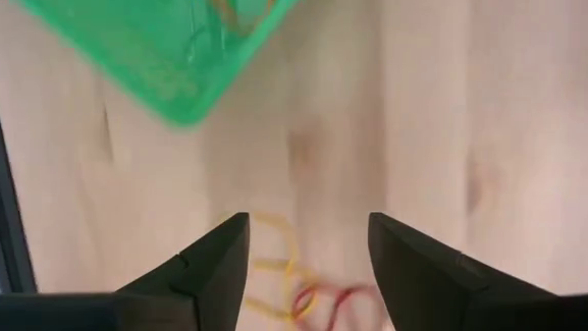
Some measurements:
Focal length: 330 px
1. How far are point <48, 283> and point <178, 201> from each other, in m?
0.090 m
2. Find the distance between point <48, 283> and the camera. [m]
0.178 m
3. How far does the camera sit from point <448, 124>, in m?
0.170 m
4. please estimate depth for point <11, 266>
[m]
0.177 m
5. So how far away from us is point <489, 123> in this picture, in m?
0.170 m
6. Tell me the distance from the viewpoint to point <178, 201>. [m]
0.173 m
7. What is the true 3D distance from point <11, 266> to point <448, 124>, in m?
0.248 m
